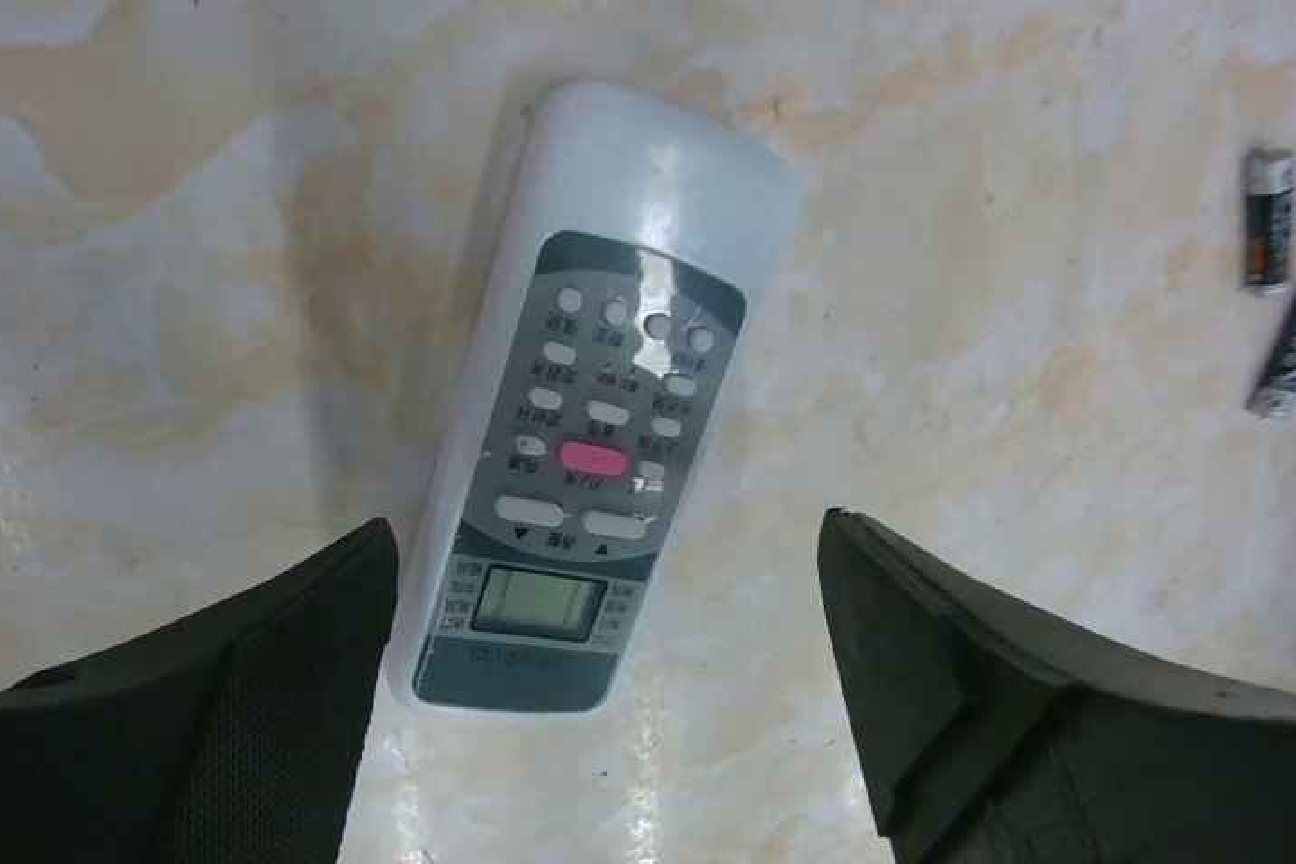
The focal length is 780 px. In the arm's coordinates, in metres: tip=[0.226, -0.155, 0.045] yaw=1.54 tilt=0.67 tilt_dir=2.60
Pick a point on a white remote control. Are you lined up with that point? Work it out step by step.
White remote control: pixel (652, 198)
Spot straight below the gripper: (596, 507)
Error right in the image ~ 0.011 m
Error up in the image ~ 0.061 m
Image right, in the arm's axes = (cos(yaw), sin(yaw)) = (cos(1.54), sin(1.54)) = (0.031, 1.000)
Image up, in the arm's axes = (-sin(yaw), cos(yaw)) = (-1.000, 0.031)
Move = error right * image right + error up * image up = 0.011 * (0.031, 1.000) + 0.061 * (-1.000, 0.031) = (-0.061, 0.013) m
Target = tip + move = (0.226, -0.155) + (-0.061, 0.013) = (0.165, -0.142) m
Length of the move = sqrt((-0.061)**2 + 0.013**2) = 0.062 m
Lined up (within 0.02 m)? 0.062 >= 0.02, so no
